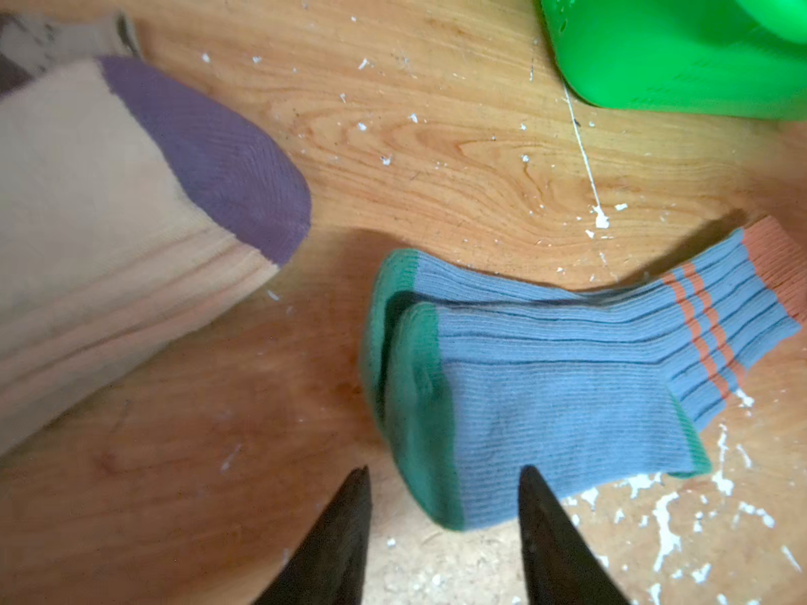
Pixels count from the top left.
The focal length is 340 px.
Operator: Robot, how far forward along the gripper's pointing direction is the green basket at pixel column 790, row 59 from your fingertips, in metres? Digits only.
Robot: 0.144
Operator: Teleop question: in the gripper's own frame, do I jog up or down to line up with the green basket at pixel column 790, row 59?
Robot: up
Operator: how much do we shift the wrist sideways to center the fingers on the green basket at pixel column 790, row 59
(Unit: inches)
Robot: right: 7.2
